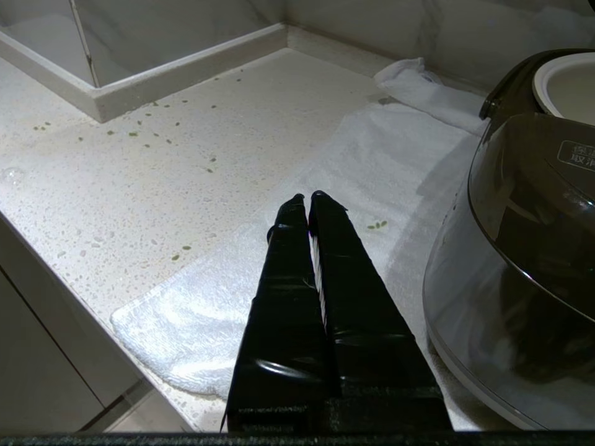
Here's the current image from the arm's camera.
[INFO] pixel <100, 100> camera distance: 55.6 cm
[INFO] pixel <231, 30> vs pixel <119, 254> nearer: pixel <119, 254>
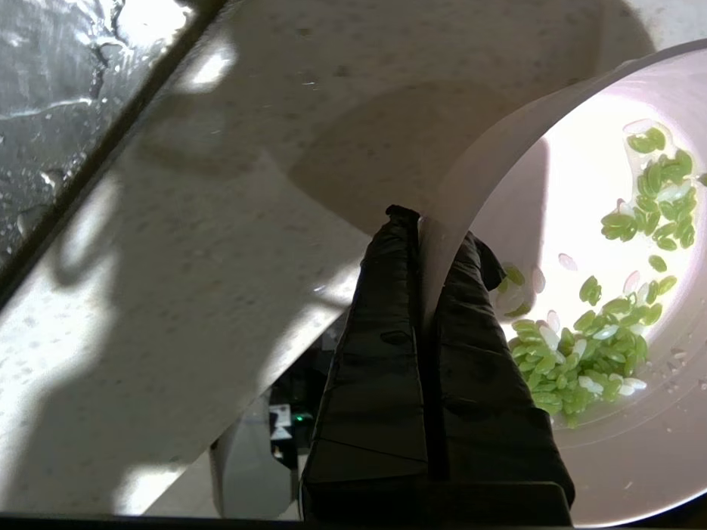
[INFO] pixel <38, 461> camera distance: 20.4 cm
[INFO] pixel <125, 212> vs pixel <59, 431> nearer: pixel <125, 212>
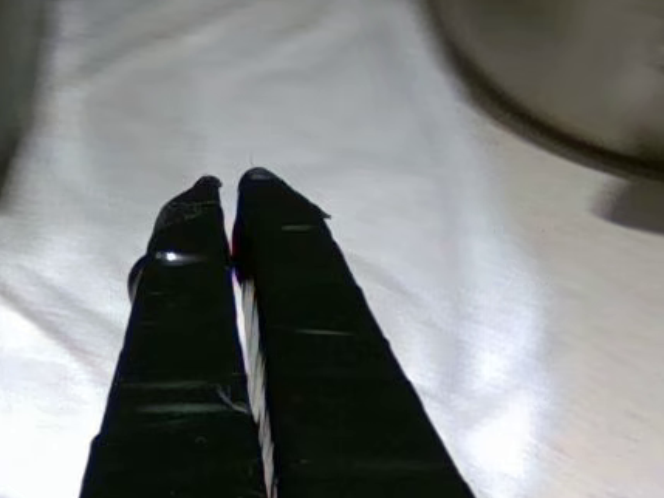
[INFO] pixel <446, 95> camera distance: 54.3 cm
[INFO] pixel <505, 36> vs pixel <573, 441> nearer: pixel <573, 441>
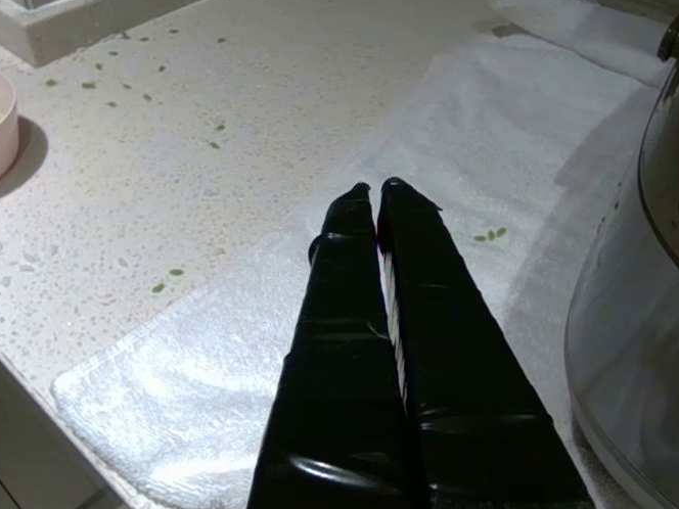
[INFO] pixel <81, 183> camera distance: 47.1 cm
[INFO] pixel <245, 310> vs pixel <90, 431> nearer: pixel <90, 431>
